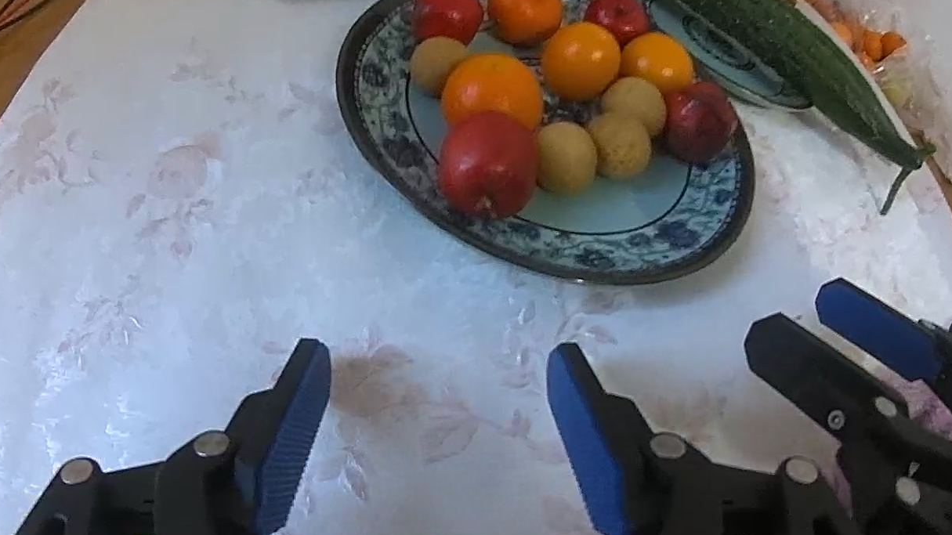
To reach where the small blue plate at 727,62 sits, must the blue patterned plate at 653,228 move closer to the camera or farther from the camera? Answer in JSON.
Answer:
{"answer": "farther"}
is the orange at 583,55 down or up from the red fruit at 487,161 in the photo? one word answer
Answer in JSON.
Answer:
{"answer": "up"}
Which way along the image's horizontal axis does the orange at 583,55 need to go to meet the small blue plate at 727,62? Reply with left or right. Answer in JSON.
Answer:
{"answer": "right"}
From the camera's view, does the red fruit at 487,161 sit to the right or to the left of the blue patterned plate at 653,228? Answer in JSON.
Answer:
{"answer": "left"}
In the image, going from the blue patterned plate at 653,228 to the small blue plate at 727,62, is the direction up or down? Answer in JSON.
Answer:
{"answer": "up"}
